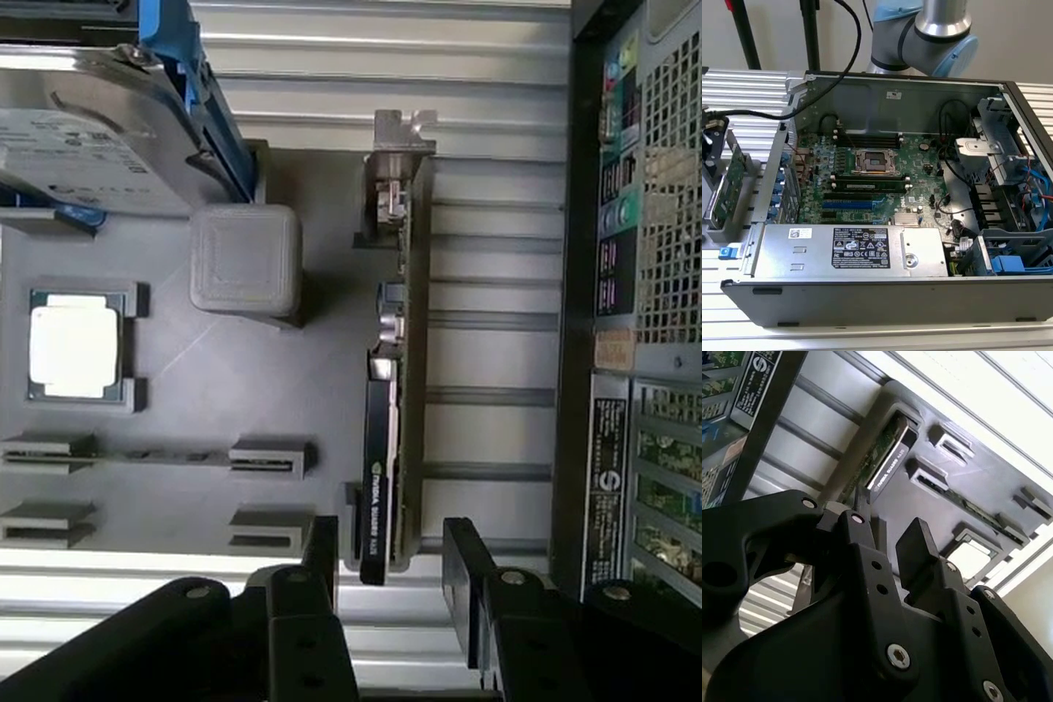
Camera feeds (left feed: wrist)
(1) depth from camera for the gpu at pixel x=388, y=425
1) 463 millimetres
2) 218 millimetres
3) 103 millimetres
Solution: 2)
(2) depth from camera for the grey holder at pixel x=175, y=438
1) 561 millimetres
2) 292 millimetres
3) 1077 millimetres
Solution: 2)
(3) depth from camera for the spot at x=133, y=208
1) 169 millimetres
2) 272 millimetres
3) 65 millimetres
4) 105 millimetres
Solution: 2)
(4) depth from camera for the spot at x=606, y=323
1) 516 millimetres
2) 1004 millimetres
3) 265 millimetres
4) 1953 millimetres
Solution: 3)
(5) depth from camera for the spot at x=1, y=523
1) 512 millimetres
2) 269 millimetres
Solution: 2)
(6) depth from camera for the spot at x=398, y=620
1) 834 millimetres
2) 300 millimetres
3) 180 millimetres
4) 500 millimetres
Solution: 2)
